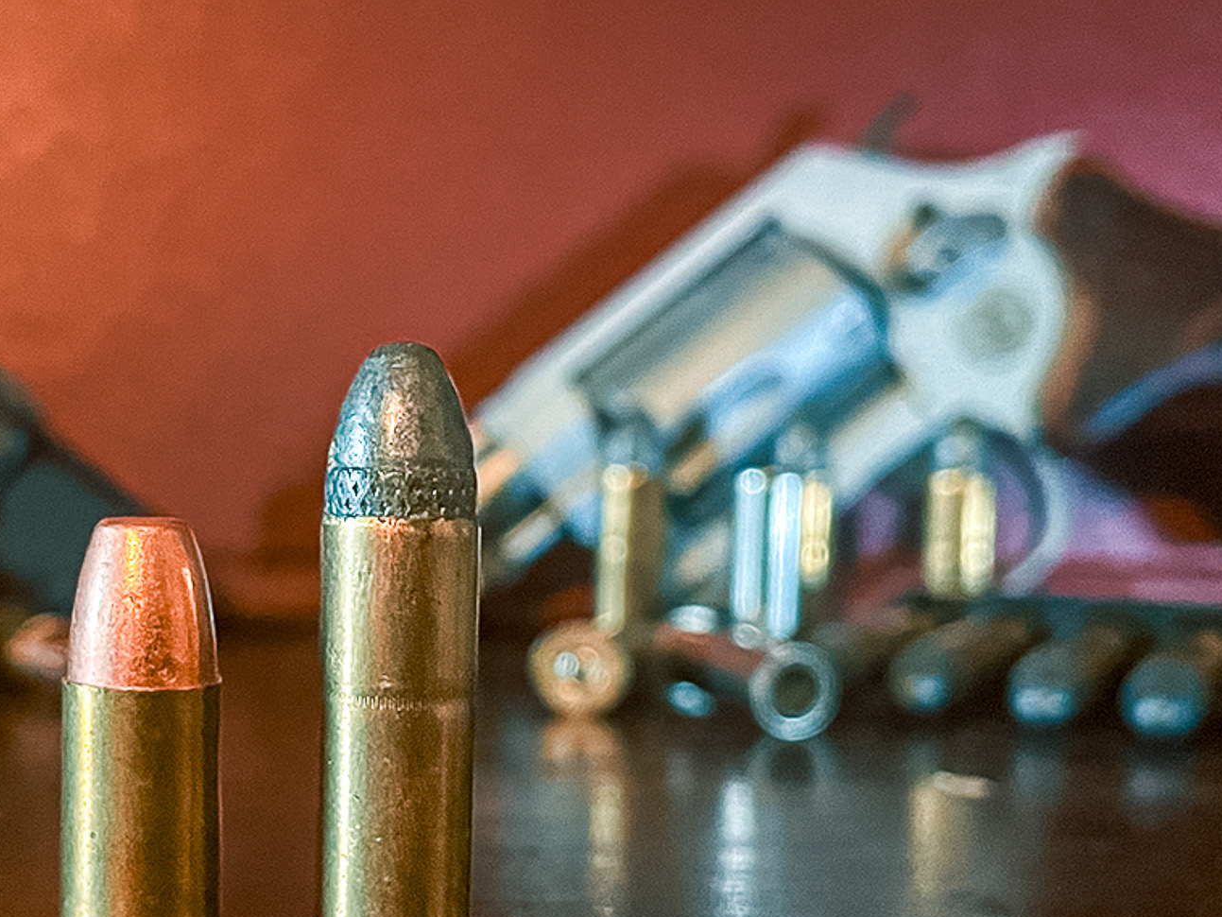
The depth of the point at (x=675, y=71) is four hundred five millimetres.
Out of the point at (x=113, y=220) and the lead bullet tip seen at (x=401, y=441), closest to the camera is the lead bullet tip seen at (x=401, y=441).
As far as I can tell, the point at (x=444, y=805) is one hundred forty-nine millimetres from the camera.
As far as I can tell, the point at (x=174, y=863) is one hundred fifty-two millimetres from the camera.
The lead bullet tip seen at (x=401, y=441) and the point at (x=675, y=71) are two hundred seventy-nine millimetres apart.
